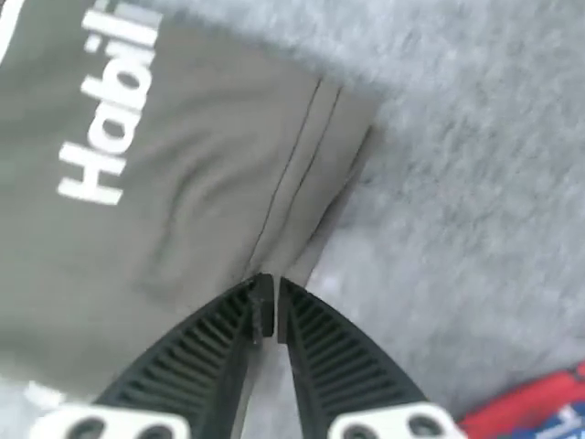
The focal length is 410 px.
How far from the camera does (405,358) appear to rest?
6.83 inches

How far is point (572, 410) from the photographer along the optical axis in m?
0.162

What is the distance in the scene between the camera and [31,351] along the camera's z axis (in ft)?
0.536

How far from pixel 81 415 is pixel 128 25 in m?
0.107

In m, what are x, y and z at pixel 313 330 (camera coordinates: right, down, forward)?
(0.003, 0.029, 0.108)

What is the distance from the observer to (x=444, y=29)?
0.127 metres

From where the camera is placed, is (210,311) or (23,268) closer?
(210,311)

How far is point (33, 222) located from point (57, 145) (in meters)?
0.031

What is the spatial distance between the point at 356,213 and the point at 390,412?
0.082 meters

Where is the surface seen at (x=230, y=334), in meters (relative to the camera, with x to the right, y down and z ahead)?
(-0.018, 0.029, 0.105)

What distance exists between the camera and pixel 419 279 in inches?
6.25

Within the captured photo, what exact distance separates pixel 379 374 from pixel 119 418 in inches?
2.04

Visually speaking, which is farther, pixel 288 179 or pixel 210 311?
pixel 288 179

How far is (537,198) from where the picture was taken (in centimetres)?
14.8

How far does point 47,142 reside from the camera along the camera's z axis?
137mm

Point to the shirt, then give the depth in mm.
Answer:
[165, 183], 139 mm

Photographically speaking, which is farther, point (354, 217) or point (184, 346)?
point (354, 217)

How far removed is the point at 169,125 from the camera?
0.135 metres
